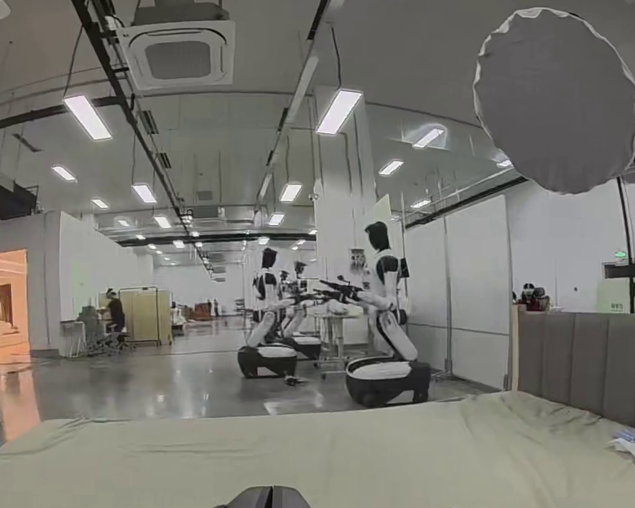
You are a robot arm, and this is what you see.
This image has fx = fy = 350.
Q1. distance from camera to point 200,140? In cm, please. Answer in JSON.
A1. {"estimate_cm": 835}

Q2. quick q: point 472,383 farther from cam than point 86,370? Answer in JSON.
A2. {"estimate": false}

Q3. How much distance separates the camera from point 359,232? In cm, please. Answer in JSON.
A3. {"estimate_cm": 694}

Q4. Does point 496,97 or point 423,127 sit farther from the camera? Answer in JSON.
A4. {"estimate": "point 423,127"}

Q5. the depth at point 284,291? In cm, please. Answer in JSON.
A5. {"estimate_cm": 446}

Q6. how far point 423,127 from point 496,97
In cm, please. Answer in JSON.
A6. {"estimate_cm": 773}

